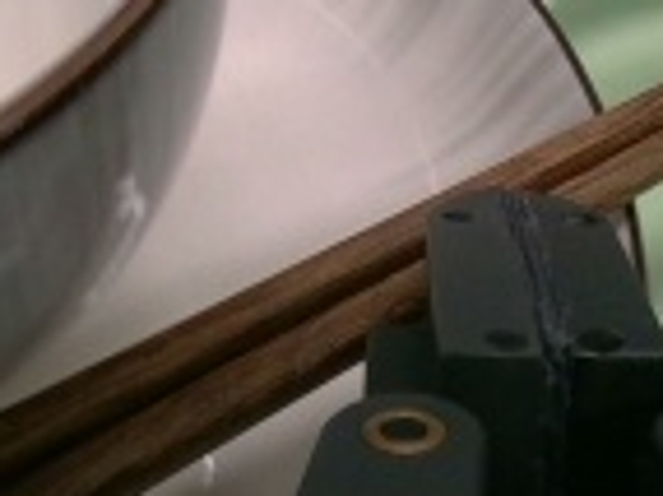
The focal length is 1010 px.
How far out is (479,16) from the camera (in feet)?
0.465

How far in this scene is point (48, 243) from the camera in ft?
0.256

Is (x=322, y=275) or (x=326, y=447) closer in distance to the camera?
(x=326, y=447)

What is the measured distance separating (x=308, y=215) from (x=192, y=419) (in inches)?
2.34

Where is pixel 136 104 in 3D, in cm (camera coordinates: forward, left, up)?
(7.8, 1.5, 1.1)

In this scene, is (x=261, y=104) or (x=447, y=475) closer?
(x=447, y=475)

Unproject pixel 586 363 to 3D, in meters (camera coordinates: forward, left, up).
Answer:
(0.077, -0.020, -0.009)

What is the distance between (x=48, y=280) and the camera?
0.272 ft

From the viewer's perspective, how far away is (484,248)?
9.3 cm

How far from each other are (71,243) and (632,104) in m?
0.071

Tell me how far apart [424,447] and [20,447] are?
35 millimetres

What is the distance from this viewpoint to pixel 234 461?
0.381 feet

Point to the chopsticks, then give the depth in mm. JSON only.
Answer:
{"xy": [192, 363], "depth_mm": 92}

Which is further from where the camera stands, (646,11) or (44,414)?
(646,11)

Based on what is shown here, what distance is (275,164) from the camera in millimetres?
150

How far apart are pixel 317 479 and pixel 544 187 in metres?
0.056

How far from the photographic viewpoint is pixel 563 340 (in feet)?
0.262

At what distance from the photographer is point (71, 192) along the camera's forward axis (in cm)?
7.6
